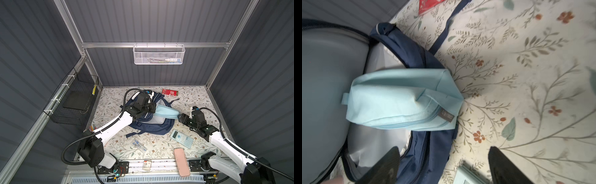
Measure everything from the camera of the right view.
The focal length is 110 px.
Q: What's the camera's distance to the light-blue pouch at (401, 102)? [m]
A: Its depth is about 0.136m.
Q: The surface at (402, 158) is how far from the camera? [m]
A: Its depth is about 0.196m.
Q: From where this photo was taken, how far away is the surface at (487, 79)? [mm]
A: I'd say 205mm.
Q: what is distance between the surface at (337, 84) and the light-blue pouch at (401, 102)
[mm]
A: Somewhere around 188mm.
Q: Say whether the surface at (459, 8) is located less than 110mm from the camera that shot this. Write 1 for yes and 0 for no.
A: 0
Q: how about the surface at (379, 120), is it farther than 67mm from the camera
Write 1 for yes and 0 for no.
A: 1
